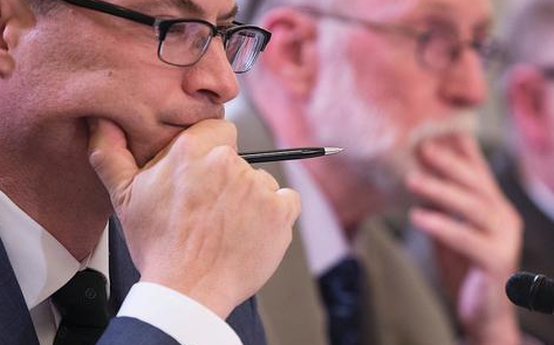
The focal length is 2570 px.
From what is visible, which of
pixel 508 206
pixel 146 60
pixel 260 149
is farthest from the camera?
pixel 508 206

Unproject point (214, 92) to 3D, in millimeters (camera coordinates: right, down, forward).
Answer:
(-64, -83, 2669)

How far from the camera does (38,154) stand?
256 cm

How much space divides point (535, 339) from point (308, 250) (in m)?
0.79

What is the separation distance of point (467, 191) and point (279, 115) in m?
0.40

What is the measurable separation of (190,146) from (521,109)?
3.39 metres

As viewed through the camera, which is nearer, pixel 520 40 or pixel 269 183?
pixel 269 183

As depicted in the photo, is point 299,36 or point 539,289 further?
point 299,36

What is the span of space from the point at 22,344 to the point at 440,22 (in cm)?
223

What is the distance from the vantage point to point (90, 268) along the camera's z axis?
270cm

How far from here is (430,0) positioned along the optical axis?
4607 millimetres

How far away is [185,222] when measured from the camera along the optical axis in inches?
98.7

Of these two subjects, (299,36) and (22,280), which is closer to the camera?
(22,280)

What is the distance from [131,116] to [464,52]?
2.13 meters

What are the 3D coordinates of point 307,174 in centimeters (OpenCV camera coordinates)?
(5, 0, 447)

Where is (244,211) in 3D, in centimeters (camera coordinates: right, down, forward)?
(-3, 4, 258)

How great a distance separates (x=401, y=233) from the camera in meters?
5.97

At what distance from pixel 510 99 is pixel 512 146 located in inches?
8.6

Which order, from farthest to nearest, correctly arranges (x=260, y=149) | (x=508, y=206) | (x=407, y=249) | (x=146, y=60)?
1. (x=407, y=249)
2. (x=508, y=206)
3. (x=260, y=149)
4. (x=146, y=60)

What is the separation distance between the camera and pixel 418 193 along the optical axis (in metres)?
4.63

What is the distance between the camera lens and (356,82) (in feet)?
14.9

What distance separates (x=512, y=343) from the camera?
15.3ft

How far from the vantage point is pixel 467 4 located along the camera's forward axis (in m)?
4.67
